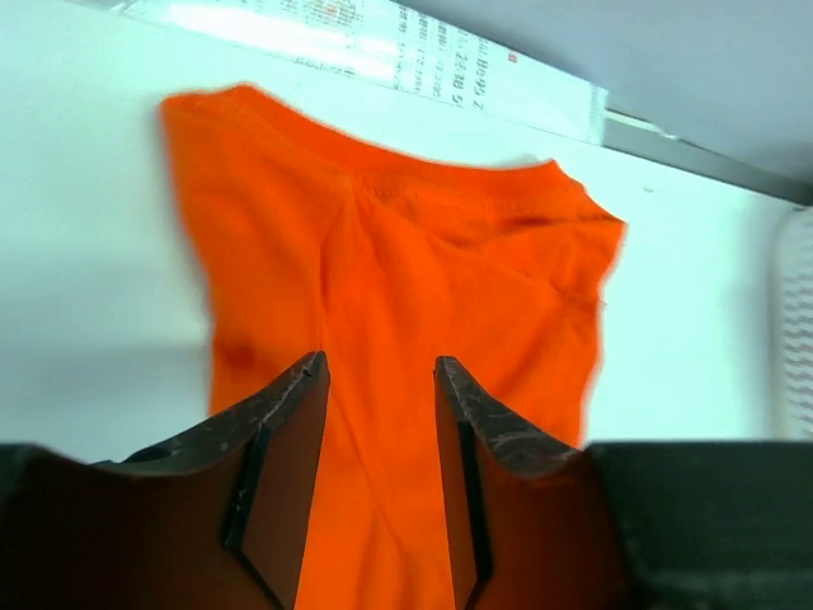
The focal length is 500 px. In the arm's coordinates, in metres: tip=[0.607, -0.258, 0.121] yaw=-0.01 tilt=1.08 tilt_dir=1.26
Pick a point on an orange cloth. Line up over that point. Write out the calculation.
Orange cloth: pixel (382, 259)
Where the gripper would land: (290, 365)
Gap right in the picture ≈ 0.043 m
Gap up in the picture ≈ 0.052 m
Picture right, in the arm's axes = (cos(yaw), sin(yaw)) = (cos(-0.01), sin(-0.01)) = (1.000, -0.010)
Picture up, in the arm's axes = (-sin(yaw), cos(yaw)) = (0.010, 1.000)
Move = gap right × picture right + gap up × picture up = 0.043 × (1.000, -0.010) + 0.052 × (0.010, 1.000) = (0.044, 0.052) m
Target = tip + move = (0.607, -0.258) + (0.044, 0.052) = (0.651, -0.206) m
Distance to move = √(0.044² + 0.052²) = 0.068 m
Lined up before the move (within 0.02 m)? 0.068 ≥ 0.02, so no
